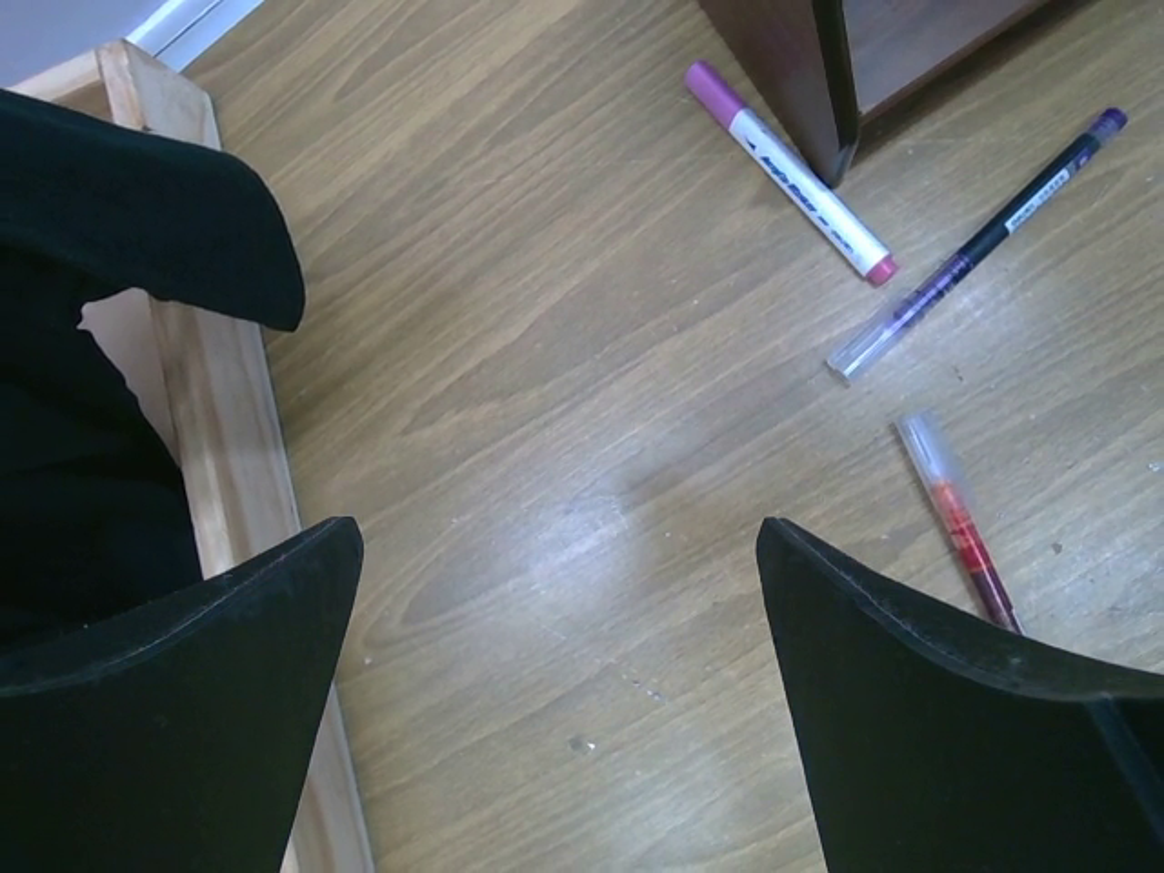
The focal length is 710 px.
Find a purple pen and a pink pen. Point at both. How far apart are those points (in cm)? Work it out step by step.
Purple pen: pixel (903, 313), depth ≈ 28.2 cm
Pink pen: pixel (862, 250), depth ≈ 28.6 cm
Offset across the image ≈ 3.0 cm
Depth offset = 28.6 - 28.2 = 0.4 cm
Straight-line distance = √(offset across the image² + depth offset²) = √(3.0² + 0.4²) = 3.0 cm
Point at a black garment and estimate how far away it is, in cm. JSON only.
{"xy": [111, 208], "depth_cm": 18.6}
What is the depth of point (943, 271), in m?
0.281
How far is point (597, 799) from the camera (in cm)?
31.4
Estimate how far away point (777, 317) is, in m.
0.302
